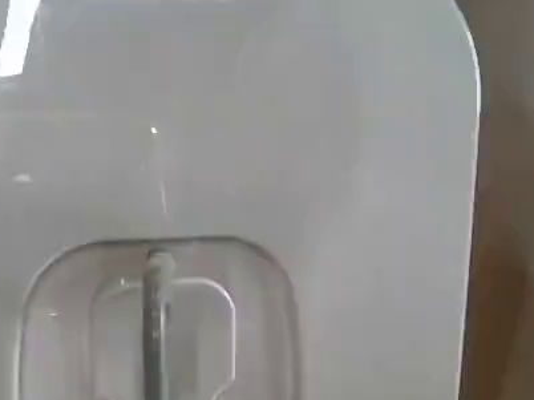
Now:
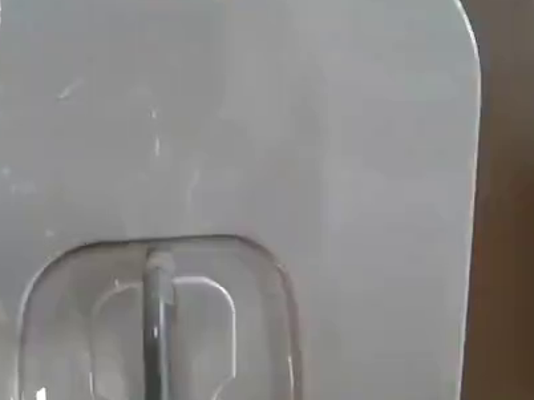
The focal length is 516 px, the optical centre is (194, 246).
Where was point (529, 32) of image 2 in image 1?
[517, 133]
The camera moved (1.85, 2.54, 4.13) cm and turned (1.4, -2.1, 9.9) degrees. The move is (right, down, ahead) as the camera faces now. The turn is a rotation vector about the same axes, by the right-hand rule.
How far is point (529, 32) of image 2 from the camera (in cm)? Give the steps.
Match in image 1: (517, 133)
Lens distortion: small
Corrected for the turn = (517, 133) rotated by (-1.4, 2.1, -9.9) degrees = (518, 87)
Parallax in y = 87 - 32 = 55 px
Pixels from centre = 87 - 246 = -159 px
Depth = (focal length * move down - pixels from centre * move ahead) / parallax = (516 * 2.54 - (-159) * 4.13) / 55 = (1310.64 - (-656.67)) / 55 = 1967.31 / 55 = 35.8 cm
